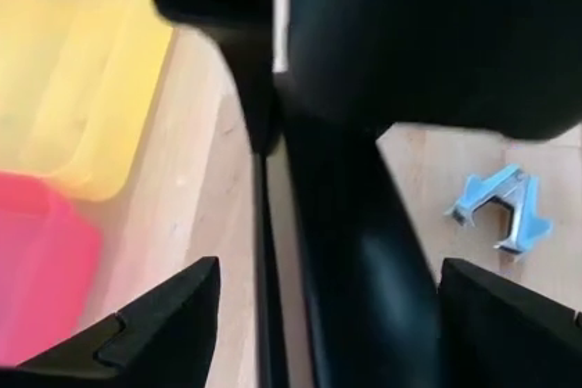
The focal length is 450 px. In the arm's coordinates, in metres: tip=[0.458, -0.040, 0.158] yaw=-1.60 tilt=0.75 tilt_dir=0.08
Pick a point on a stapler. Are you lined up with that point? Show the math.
Stapler: pixel (358, 286)
Spot straight below the gripper: (326, 271)
Gap right in the image ~ 0.007 m
Gap up in the image ~ -0.008 m
Image right, in the arm's axes = (cos(yaw), sin(yaw)) = (cos(-1.60), sin(-1.60)) = (-0.029, -1.000)
Image up, in the arm's axes = (-sin(yaw), cos(yaw)) = (1.000, -0.029)
Move = gap right * image right + gap up * image up = 0.007 * (-0.029, -1.000) + (-0.008) * (1.000, -0.029) = (-0.008, -0.007) m
Goal = tip + move = (0.458, -0.040) + (-0.008, -0.007) = (0.450, -0.047) m
Length of the move = sqrt((-0.008)**2 + (-0.007)**2) = 0.011 m
Lined up (within 0.02 m)? 0.011 < 0.02, so yes
